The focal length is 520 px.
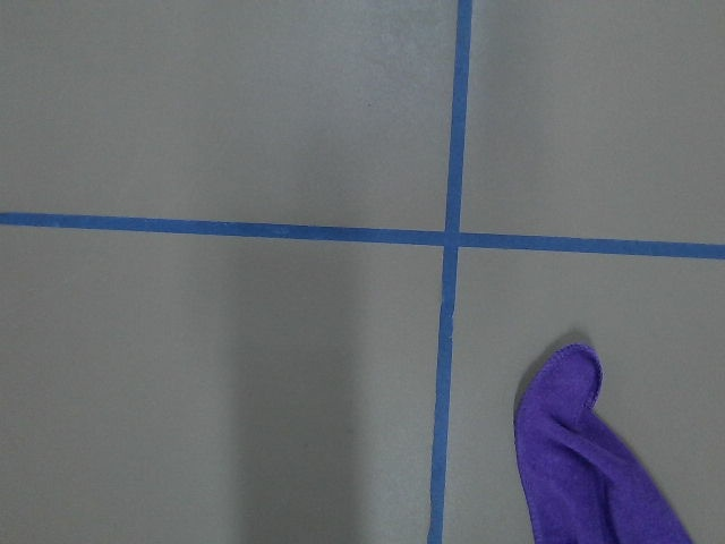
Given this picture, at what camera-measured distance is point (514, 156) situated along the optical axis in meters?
0.366

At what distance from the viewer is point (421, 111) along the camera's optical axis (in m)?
0.370

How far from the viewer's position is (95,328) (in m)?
0.384

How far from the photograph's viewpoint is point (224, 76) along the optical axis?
38.0 cm

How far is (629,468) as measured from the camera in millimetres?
351

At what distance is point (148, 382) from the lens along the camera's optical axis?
1.250 feet

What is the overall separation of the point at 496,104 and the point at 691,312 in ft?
0.641

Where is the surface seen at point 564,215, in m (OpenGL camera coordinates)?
(0.139, 0.038, -0.363)

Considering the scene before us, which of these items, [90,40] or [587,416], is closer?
[587,416]

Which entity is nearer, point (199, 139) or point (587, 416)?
point (587, 416)

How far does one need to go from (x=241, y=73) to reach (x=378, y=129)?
0.108 metres

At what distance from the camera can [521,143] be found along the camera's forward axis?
0.365 meters

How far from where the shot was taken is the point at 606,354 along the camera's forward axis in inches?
14.28

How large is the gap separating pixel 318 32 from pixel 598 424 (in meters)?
0.336

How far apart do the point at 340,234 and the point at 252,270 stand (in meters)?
0.069

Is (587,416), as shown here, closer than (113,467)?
Yes

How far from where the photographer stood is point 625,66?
36.1 cm

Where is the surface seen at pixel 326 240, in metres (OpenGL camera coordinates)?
(-0.026, 0.021, -0.373)

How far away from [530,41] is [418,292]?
0.632 ft

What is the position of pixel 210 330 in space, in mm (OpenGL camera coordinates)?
(-111, -43, -378)

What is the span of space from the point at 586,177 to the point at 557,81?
70 millimetres
